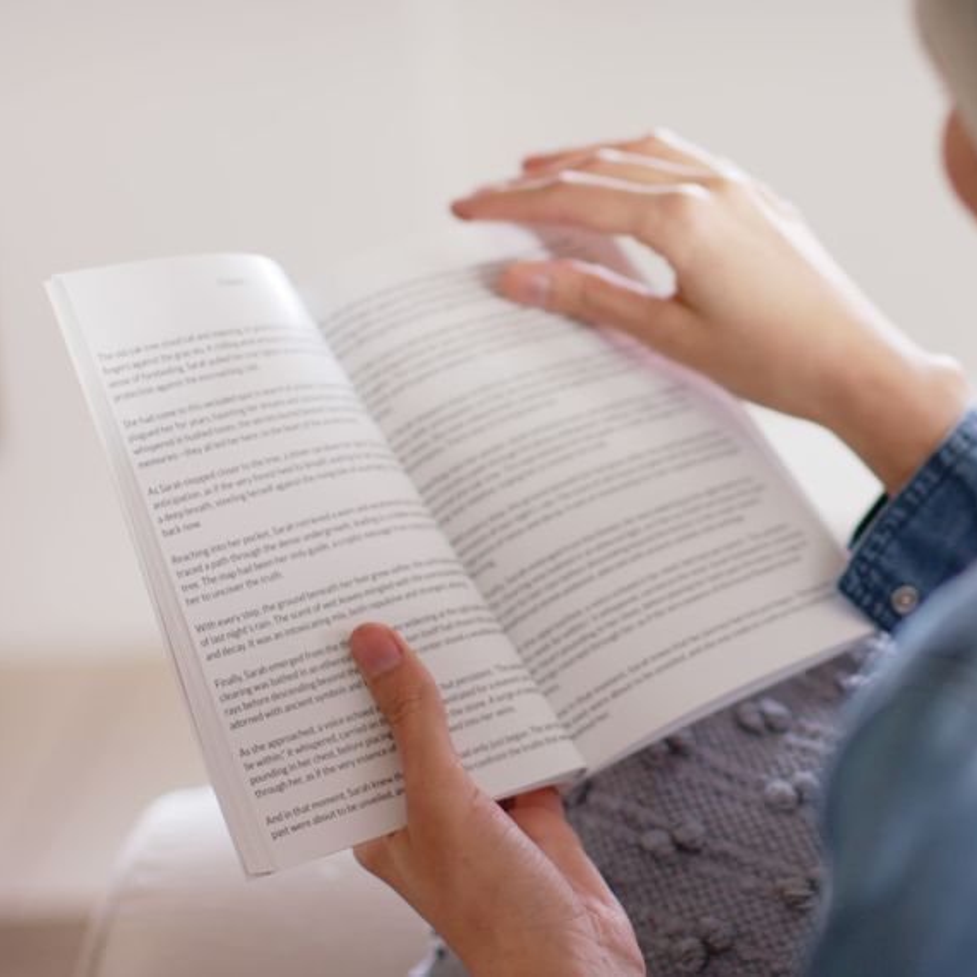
Q: Before the grasp: does the open book near (x=432, y=521) fit within a 0.57m grip aperture? Reply YES or NO.
A: YES
Q: Could you estimate how far the open book near (x=432, y=521) is from the camera in metres? Number only.
A: 0.867
Q: Measure longest side of the book page near (x=283, y=556). Measure in metres. Number only.
A: 0.197
Q: Work out how far the book page near (x=283, y=556) is from the camera's viewpoint. Measure in metres. Number only.
A: 0.822
